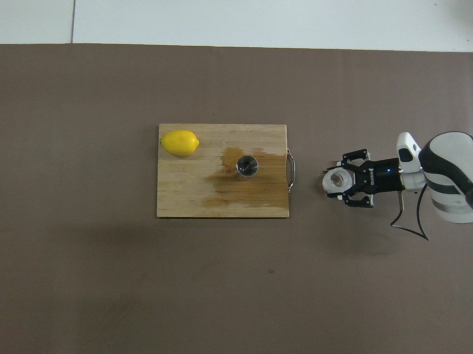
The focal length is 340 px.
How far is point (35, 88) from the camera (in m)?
0.913
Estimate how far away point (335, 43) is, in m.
0.940
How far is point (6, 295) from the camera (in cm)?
82.3
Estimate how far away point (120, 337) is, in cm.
82.3
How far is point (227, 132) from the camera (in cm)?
88.4
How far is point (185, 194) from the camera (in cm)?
85.8
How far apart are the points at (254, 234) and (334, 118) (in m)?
0.377
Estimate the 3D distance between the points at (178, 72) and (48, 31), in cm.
38.0
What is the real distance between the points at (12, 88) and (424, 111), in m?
1.116
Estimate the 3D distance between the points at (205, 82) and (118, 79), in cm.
23.6
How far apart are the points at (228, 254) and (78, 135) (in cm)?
49.9
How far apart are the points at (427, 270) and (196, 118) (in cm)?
71.0
